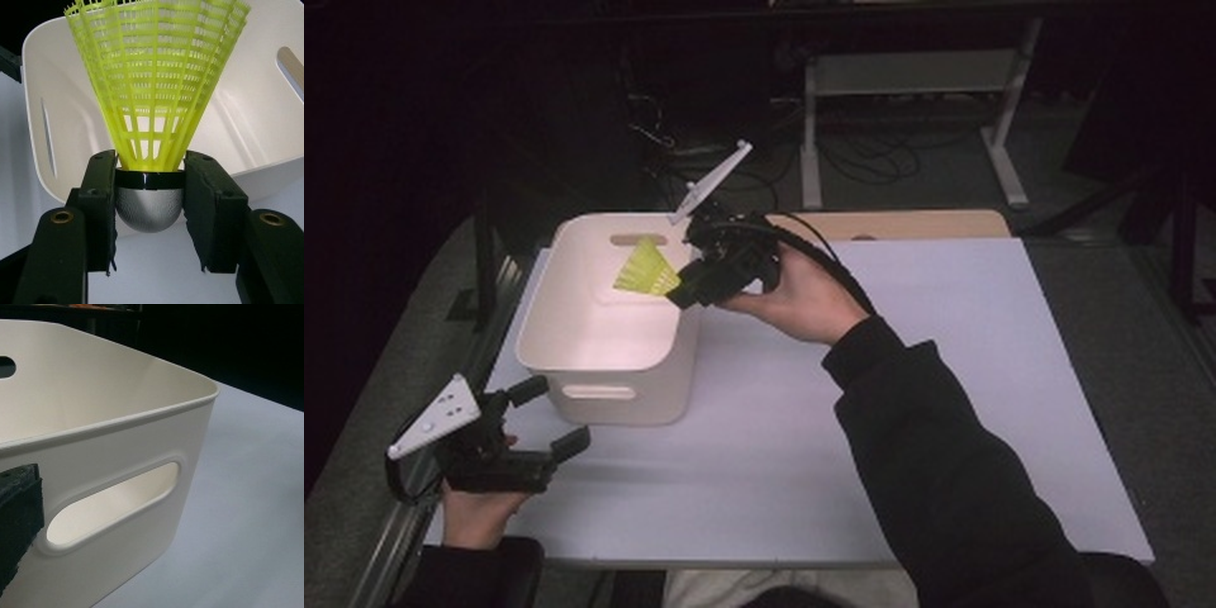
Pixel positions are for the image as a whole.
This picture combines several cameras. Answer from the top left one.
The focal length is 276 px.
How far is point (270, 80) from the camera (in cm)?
31.0
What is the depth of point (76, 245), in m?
0.06
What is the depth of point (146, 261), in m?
0.29
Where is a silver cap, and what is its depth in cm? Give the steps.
Pixel: (148, 207)
Edge pixels: (148, 232), (149, 190)
Apparent span = √((149 − 148)² + (232 − 190)²) = 42 px
Physical span ≈ 1.5 cm
Distance from the camera = focal length × physical span / apparent span = 276 × 1.5 / 42 = 9.9 cm
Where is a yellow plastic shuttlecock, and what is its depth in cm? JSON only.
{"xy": [156, 83], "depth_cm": 8.3}
